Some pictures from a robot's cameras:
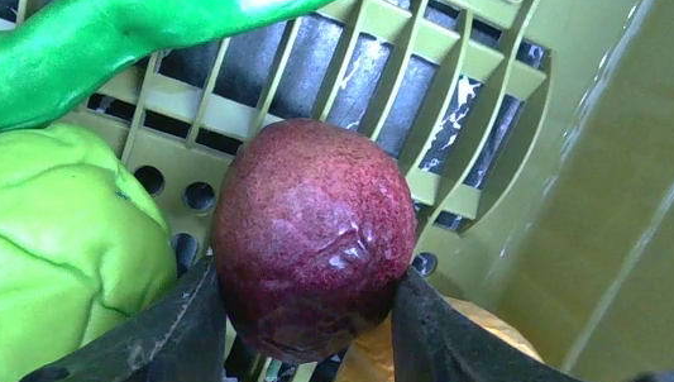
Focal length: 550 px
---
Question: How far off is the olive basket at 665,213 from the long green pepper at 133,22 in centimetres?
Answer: approximately 14.3 centimetres

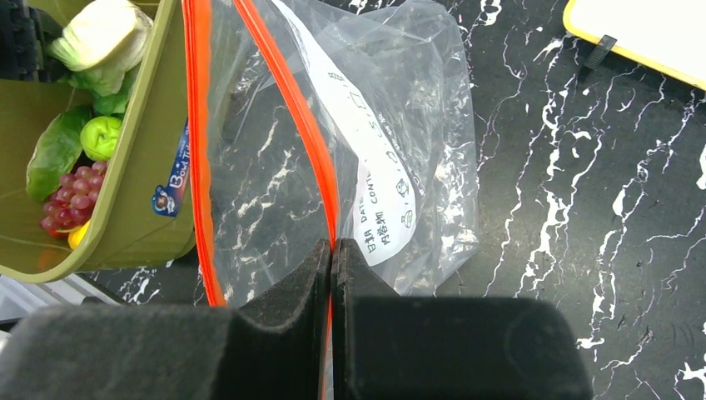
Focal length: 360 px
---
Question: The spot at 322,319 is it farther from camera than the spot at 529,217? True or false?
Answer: false

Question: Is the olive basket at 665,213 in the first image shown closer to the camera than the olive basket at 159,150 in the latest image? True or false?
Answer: true

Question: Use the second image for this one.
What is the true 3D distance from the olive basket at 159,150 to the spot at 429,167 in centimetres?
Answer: approximately 29.5 centimetres

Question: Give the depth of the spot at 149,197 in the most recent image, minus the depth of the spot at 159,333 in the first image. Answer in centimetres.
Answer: 29.0 centimetres

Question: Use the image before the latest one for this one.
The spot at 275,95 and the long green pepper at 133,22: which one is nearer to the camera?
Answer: the long green pepper at 133,22

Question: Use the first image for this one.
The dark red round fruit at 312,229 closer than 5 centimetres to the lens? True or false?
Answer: false

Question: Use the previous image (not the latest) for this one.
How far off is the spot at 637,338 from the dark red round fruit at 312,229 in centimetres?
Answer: approximately 9.5 centimetres

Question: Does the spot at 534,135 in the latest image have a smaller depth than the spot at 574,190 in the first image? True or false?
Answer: false

